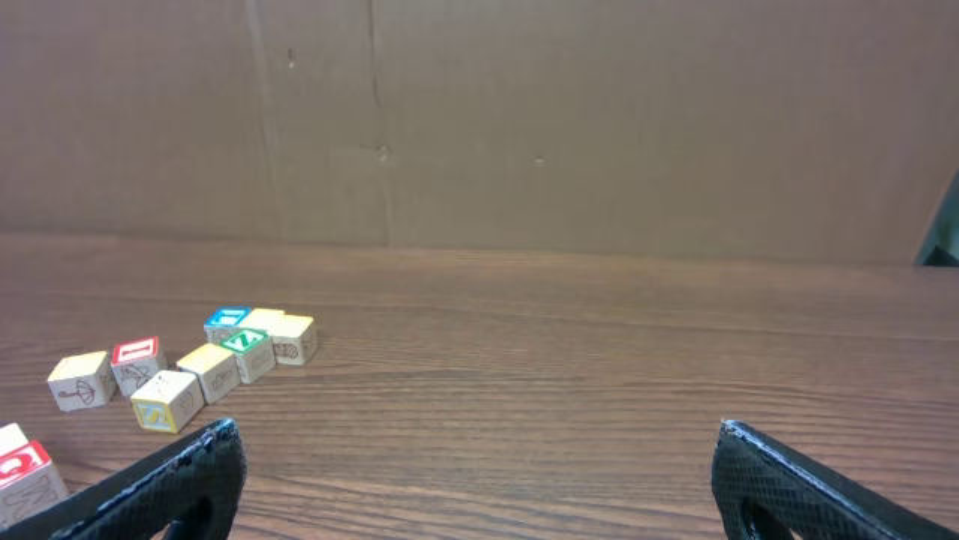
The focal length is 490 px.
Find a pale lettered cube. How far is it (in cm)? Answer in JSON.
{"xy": [168, 402], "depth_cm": 33.1}
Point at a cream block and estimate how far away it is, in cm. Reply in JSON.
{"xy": [207, 362], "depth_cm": 36.9}
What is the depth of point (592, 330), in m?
0.46
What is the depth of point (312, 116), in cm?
58.2
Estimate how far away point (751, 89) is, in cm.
52.1
